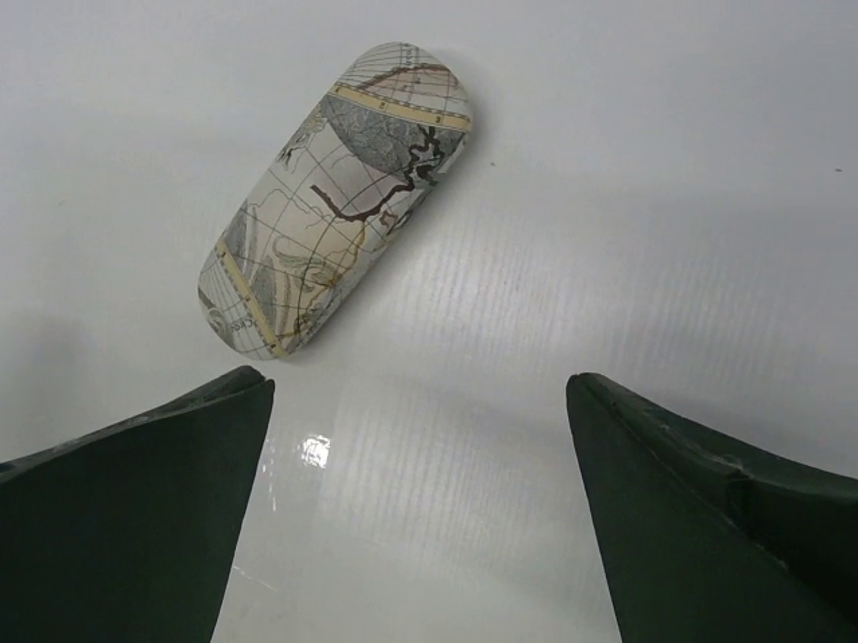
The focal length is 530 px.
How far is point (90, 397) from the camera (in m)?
0.304
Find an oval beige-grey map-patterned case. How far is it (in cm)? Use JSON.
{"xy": [385, 134], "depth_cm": 21.8}
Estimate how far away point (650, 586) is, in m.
0.095
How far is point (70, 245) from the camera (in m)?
0.314
